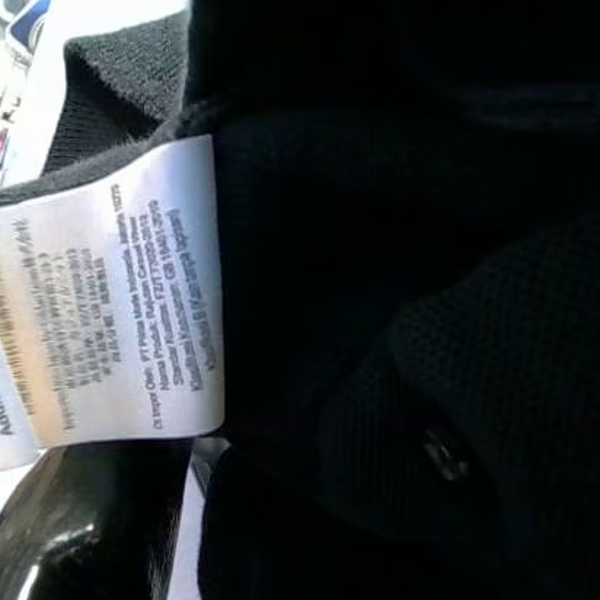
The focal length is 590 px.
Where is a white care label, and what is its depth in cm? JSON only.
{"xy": [99, 275], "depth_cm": 6.2}
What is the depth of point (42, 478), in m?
0.062
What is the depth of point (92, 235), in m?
0.061
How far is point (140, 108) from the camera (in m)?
0.087
